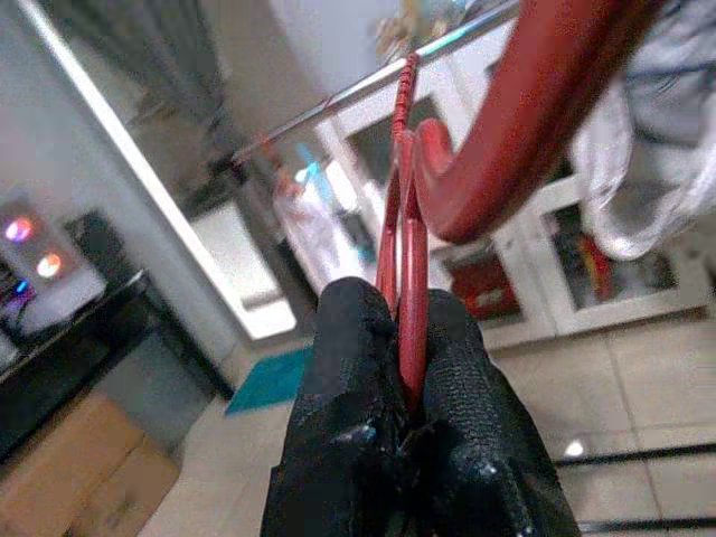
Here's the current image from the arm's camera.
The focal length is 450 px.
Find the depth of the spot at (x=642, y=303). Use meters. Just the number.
1.05
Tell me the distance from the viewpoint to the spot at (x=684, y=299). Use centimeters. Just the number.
102
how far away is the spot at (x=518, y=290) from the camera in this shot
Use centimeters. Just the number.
111
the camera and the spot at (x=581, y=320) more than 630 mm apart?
Yes.
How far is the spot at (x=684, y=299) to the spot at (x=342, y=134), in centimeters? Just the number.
85
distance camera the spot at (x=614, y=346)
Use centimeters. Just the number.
106
